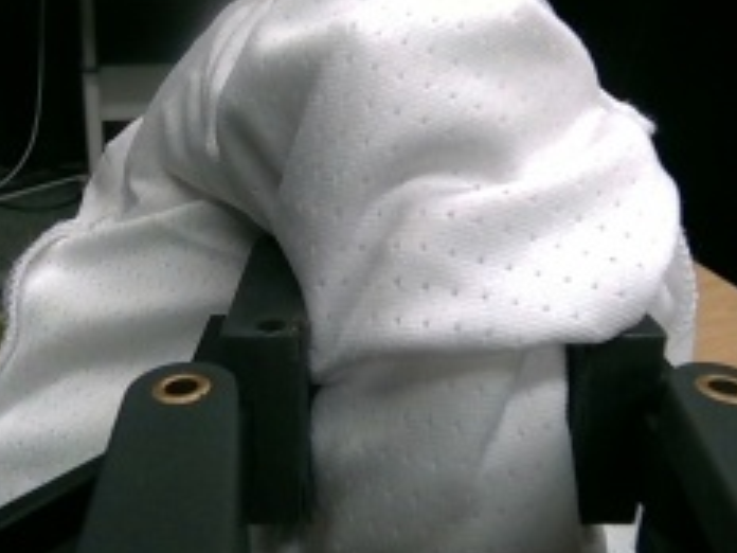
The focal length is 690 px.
At what distance from the camera does point column 103, row 471 appear?
Answer: Around 60 millimeters.
Can you tell how far point column 328, row 525 is from the camera?
Answer: Around 84 millimeters.
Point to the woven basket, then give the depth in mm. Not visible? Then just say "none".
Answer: none
